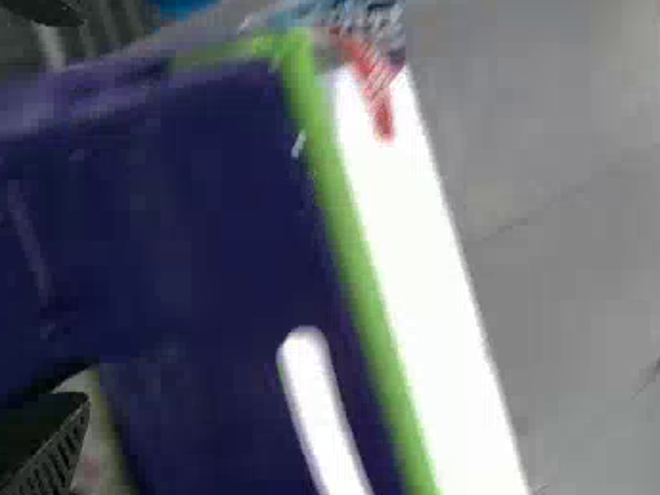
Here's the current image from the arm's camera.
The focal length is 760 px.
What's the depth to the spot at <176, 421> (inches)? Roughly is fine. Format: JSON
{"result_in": 19}
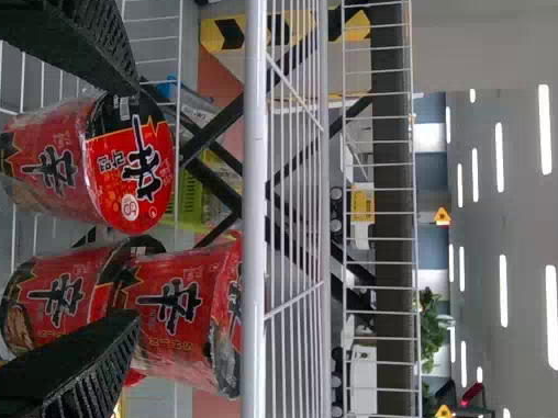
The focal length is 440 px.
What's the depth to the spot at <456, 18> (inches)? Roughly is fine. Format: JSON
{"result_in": 55}
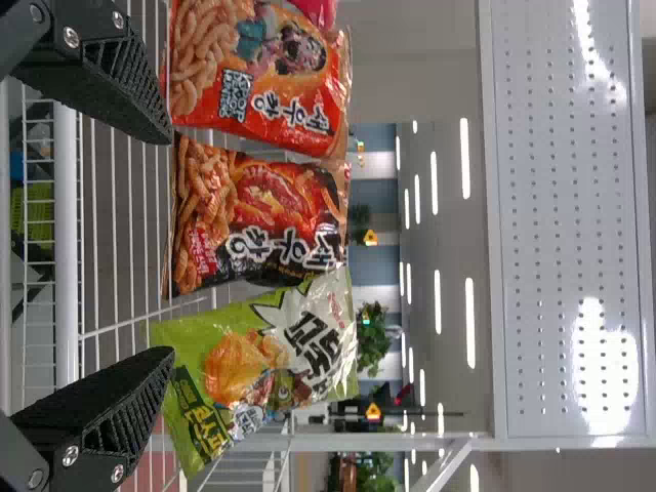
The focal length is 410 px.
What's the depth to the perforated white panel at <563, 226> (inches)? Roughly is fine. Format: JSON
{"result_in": 19}
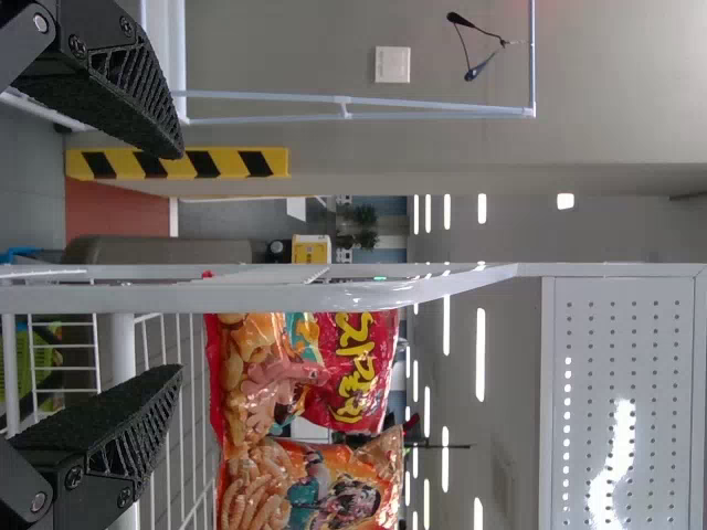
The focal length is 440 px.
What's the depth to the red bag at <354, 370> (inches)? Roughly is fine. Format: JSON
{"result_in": 17}
